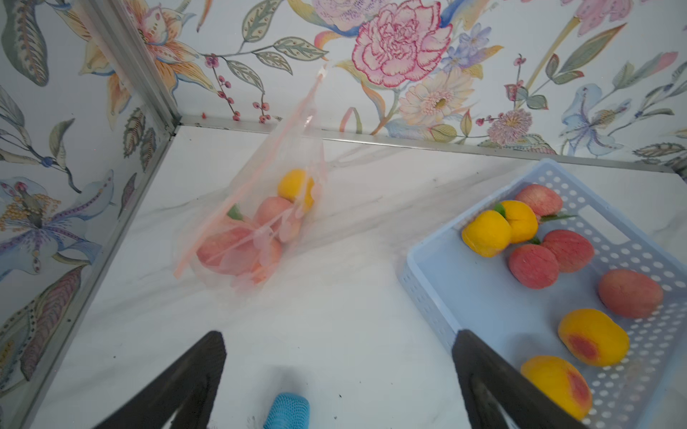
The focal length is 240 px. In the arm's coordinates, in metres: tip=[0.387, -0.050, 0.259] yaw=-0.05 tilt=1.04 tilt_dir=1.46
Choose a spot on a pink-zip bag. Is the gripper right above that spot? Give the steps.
Pink-zip bag: at (234, 246)
Going straight down, the gripper lands at: (322, 363)
Error right in the image: about -0.093 m
Error up in the image: about 0.090 m
Image right, in the arm's axes = (cos(yaw), sin(yaw)) = (cos(-0.05), sin(-0.05)) = (0.999, -0.050)
Image up, in the arm's axes = (-sin(yaw), cos(yaw)) = (0.050, 0.999)
Move = error right * image right + error up * image up = -0.093 * (0.999, -0.050) + 0.090 * (0.050, 0.999) = (-0.088, 0.095) m
New position = tip + move = (0.387, -0.050) + (-0.088, 0.095) = (0.299, 0.045) m
Distance to move = sqrt((-0.088)^2 + 0.095^2) = 0.129 m
Lined up (within 0.02 m)? 0.129 >= 0.02, so no
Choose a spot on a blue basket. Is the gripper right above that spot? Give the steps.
Blue basket: at (466, 292)
Going straight down, the gripper lands at: (322, 363)
Error right in the image: about 0.211 m
Error up in the image: about 0.085 m
Image right, in the arm's axes = (cos(yaw), sin(yaw)) = (cos(-0.05), sin(-0.05)) = (0.999, -0.050)
Image up, in the arm's axes = (-sin(yaw), cos(yaw)) = (0.050, 0.999)
Move = error right * image right + error up * image up = 0.211 * (0.999, -0.050) + 0.085 * (0.050, 0.999) = (0.215, 0.074) m
New position = tip + move = (0.387, -0.050) + (0.215, 0.074) = (0.602, 0.024) m
Distance to move = sqrt(0.215^2 + 0.074^2) = 0.227 m
Lined up (within 0.02 m)? 0.227 >= 0.02, so no
